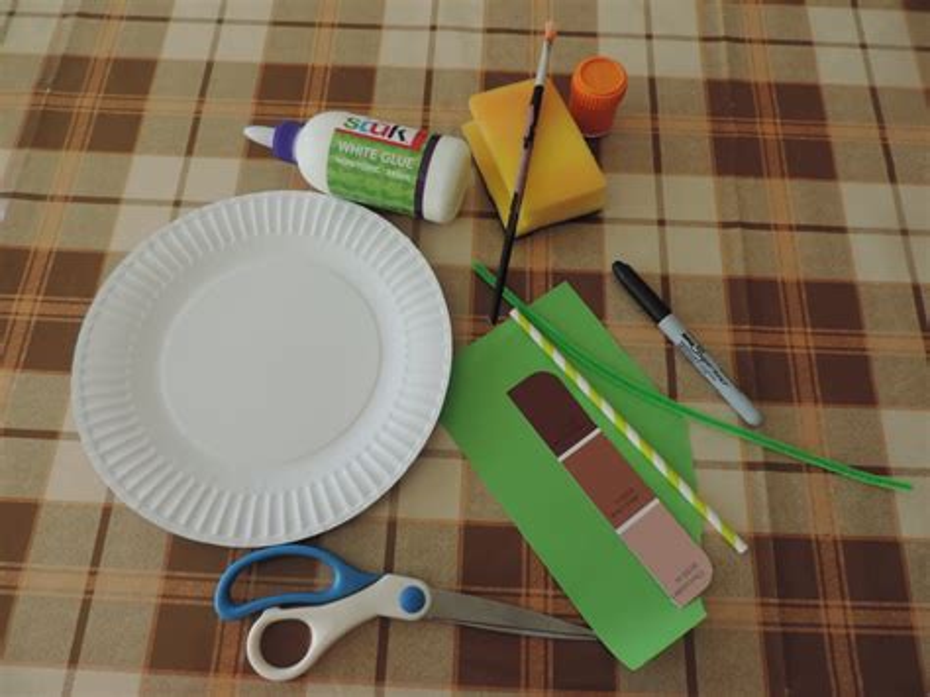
How far is the scissors from where the picture was taken? 0.587 m.
How far is the spot at [354, 163] from where the picture was taken? 0.655 m.
How far is the green construction paper from where the picture was taken? 0.624 m.
